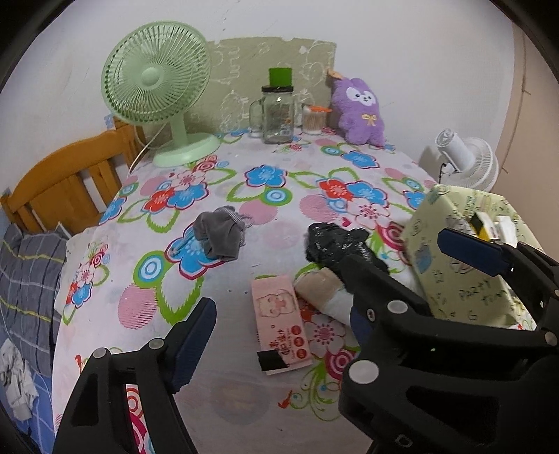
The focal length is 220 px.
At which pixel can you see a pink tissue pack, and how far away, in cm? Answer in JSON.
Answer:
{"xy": [281, 322], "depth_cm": 17.8}

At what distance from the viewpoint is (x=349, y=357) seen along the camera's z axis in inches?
6.49

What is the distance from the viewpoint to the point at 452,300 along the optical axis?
150 mm

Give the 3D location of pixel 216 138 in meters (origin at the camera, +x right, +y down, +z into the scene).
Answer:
(-0.163, -0.262, 0.472)

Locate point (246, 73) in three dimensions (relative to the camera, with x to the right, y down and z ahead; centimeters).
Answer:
(-9.4, -45.1, 43.1)

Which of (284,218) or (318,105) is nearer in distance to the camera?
(284,218)

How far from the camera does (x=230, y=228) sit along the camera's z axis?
23.0cm

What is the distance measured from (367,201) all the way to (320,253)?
0.159 metres

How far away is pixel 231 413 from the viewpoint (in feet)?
0.427

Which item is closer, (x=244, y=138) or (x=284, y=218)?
(x=284, y=218)

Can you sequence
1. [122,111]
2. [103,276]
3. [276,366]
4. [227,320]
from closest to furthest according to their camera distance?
[276,366] → [227,320] → [103,276] → [122,111]

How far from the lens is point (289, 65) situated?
432 millimetres

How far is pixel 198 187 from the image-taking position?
344 millimetres

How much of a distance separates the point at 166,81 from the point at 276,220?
12.24 inches

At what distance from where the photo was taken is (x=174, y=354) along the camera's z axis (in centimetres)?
6.8

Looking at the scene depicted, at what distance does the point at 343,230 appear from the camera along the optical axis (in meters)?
0.226

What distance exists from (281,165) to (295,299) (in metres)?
0.279

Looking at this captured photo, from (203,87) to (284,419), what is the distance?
487 mm
